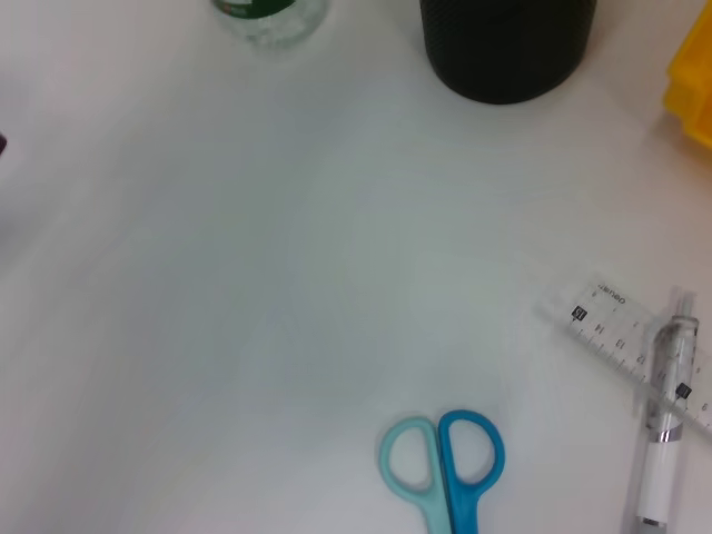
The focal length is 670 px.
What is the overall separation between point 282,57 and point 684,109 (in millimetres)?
198

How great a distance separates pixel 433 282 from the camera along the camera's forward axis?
0.312m

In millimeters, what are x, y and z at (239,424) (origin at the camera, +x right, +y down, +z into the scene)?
(-57, 71, 310)

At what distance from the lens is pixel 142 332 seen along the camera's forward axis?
0.330 metres

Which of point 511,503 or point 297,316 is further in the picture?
point 297,316

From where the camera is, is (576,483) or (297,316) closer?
(576,483)

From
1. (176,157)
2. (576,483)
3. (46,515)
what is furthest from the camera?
(176,157)

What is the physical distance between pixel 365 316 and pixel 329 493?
79mm

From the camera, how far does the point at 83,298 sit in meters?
0.341

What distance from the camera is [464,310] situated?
30.6 cm

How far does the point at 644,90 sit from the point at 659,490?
178 mm

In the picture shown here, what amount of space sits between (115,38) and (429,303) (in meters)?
0.234

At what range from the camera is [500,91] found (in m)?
0.314

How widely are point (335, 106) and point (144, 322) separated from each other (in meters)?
0.144

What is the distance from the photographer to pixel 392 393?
0.302 metres

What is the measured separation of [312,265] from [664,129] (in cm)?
17.4

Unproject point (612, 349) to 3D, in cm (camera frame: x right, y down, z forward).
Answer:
(10.6, 3.5, 29.0)

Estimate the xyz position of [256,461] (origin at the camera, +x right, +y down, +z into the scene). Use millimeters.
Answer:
(-48, 87, 304)

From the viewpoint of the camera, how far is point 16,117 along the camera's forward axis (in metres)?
0.378

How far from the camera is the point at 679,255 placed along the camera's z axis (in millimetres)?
295

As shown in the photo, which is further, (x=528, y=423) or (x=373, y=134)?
(x=373, y=134)

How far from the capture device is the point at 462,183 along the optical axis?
322mm

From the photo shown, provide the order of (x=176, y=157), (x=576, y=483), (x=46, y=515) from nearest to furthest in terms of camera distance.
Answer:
(x=576, y=483), (x=46, y=515), (x=176, y=157)
